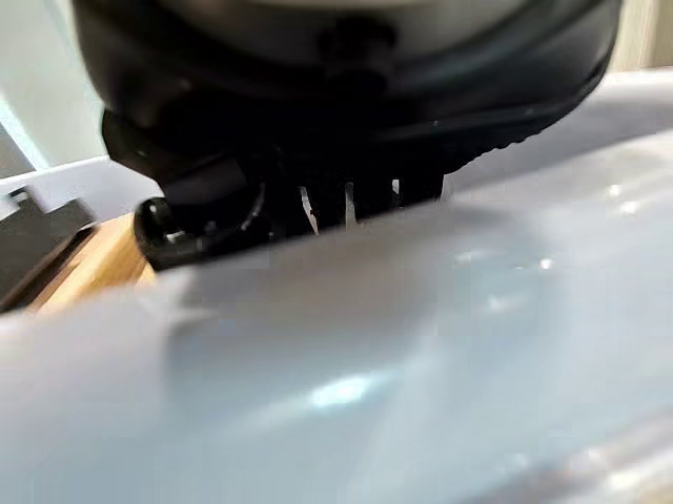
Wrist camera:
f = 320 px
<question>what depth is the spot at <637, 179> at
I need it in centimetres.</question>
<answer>Estimated at 11.2 centimetres.</answer>
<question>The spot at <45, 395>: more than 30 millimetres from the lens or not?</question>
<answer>Yes.</answer>
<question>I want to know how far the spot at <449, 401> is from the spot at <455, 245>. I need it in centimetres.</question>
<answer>About 3.5 centimetres.</answer>
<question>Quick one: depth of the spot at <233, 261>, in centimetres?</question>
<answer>I'd say 7.2 centimetres.</answer>
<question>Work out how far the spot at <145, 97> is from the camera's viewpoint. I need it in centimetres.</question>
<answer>Depth: 5.2 centimetres.</answer>
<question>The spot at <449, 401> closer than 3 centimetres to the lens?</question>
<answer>No.</answer>
